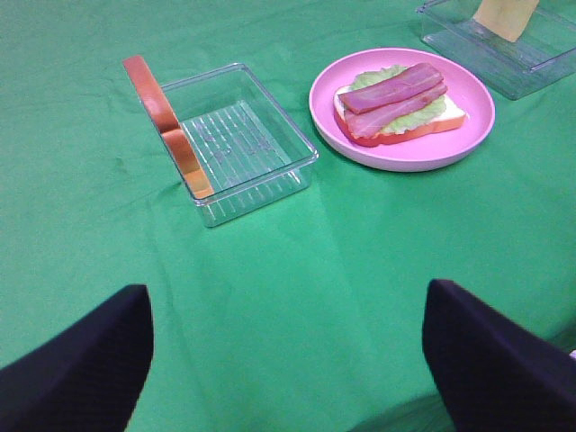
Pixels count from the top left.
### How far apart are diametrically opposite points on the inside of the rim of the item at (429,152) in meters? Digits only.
0.188

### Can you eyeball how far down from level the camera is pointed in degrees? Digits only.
52

